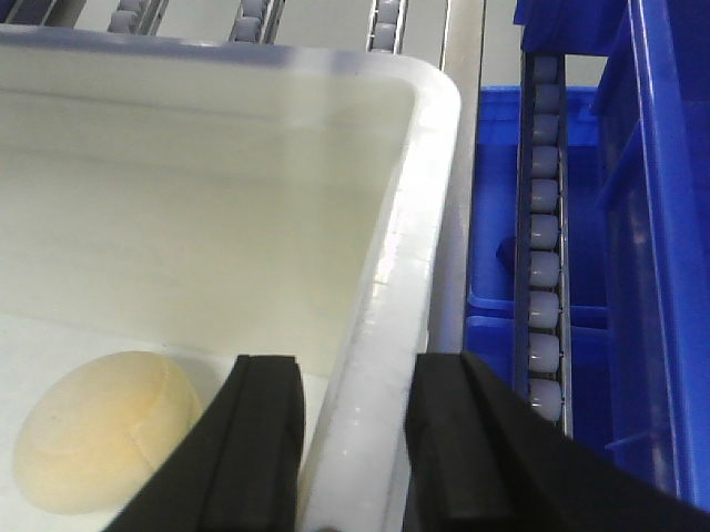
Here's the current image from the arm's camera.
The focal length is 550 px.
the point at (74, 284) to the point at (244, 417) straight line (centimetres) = 27.3
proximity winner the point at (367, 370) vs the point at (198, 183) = point at (367, 370)
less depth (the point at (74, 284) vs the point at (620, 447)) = point at (620, 447)
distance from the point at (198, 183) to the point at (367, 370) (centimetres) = 13.2
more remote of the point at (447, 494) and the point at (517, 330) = point at (517, 330)
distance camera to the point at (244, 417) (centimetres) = 8.9
